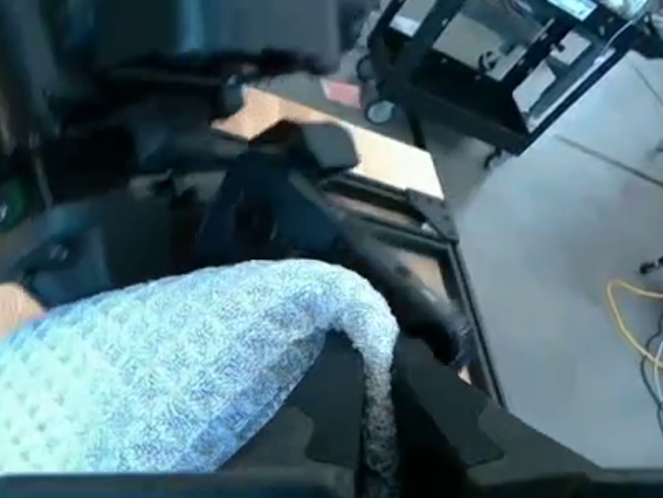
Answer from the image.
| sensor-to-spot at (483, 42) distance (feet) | 8.5 |
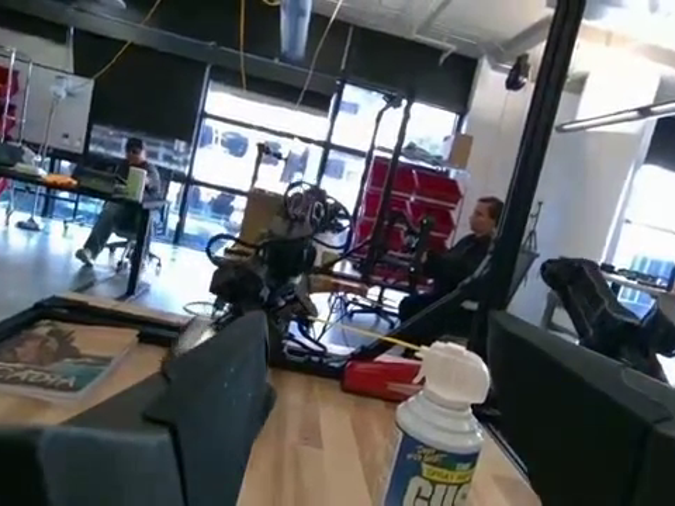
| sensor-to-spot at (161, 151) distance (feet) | 13.8 |
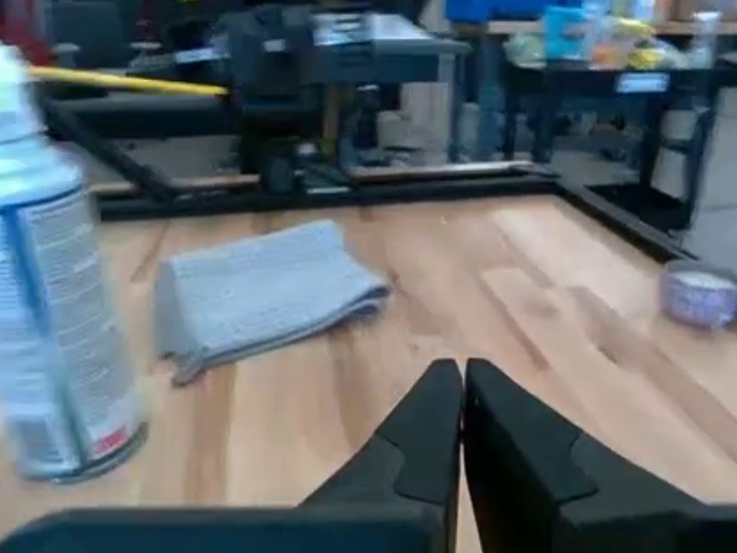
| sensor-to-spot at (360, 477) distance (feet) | 0.2 |
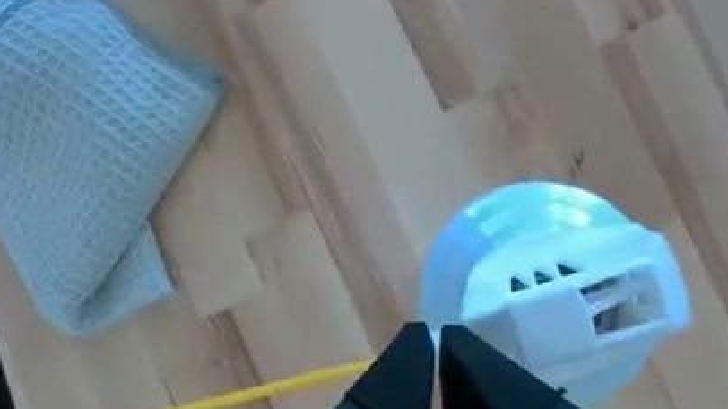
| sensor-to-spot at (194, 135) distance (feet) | 1.1 |
